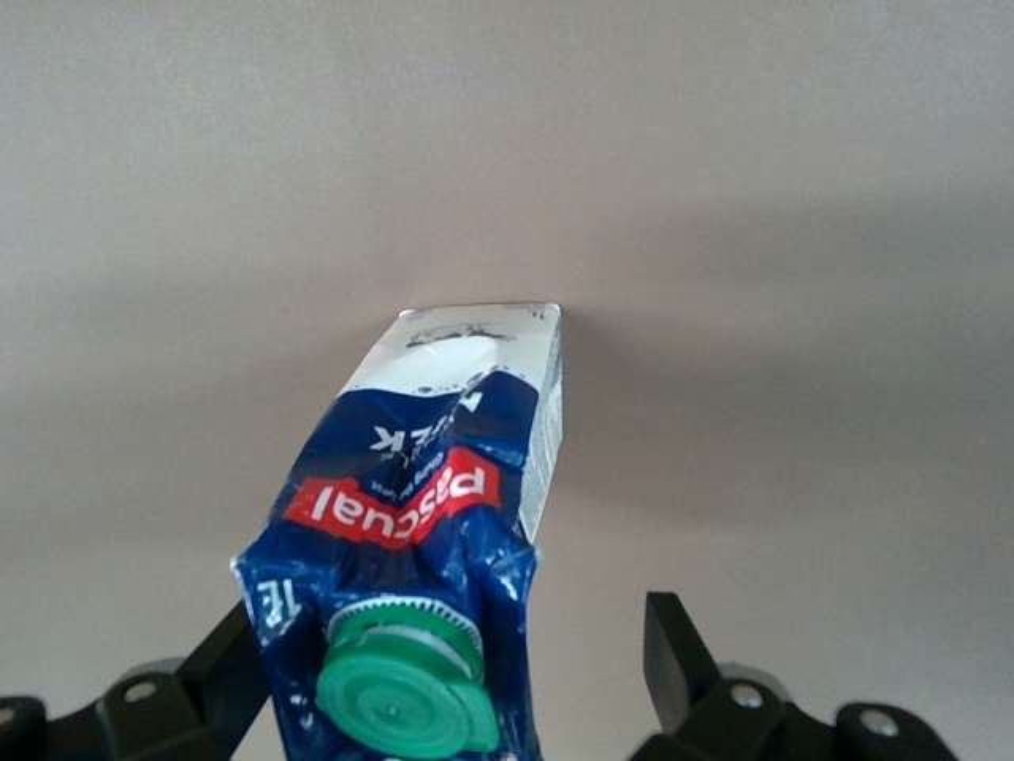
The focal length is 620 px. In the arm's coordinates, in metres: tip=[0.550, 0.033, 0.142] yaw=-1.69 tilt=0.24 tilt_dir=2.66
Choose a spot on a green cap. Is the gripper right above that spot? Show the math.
Green cap: at (400, 682)
Going straight down, the gripper lands at: (511, 405)
Error right in the image: about -0.005 m
Error up in the image: about 0.024 m (as if seen from straight overhead; perspective puts the point's pixel below the landing spot)
Image right, in the arm's axes = (cos(yaw), sin(yaw)) = (cos(-1.69), sin(-1.69)) = (-0.119, -0.993)
Image up, in the arm's axes = (-sin(yaw), cos(yaw)) = (0.993, -0.119)
Move = error right * image right + error up * image up = -0.005 * (-0.119, -0.993) + 0.024 * (0.993, -0.119) = (0.024, 0.002) m
Goal = tip + move = (0.550, 0.033) + (0.024, 0.002) = (0.574, 0.035) m
Length of the move = sqrt(0.024^2 + 0.002^2) = 0.024 m
Lined up (within 0.02 m)? 0.024 >= 0.02, so no
